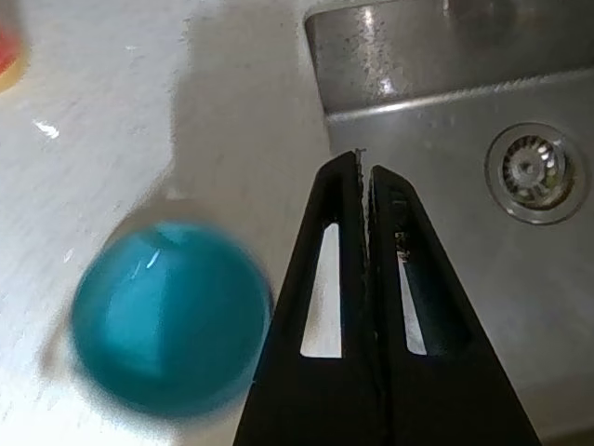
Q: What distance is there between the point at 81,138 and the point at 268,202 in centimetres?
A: 14.1 centimetres
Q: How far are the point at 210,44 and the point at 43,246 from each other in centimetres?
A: 18.8 centimetres
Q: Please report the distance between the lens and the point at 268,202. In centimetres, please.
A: 42.5 centimetres
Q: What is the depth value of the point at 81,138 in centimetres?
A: 43.0 centimetres
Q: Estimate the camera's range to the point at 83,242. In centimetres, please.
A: 41.4 centimetres
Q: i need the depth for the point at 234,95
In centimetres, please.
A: 44.1 centimetres
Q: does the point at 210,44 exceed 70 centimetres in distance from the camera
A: no
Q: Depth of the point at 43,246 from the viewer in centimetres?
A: 41.3 centimetres
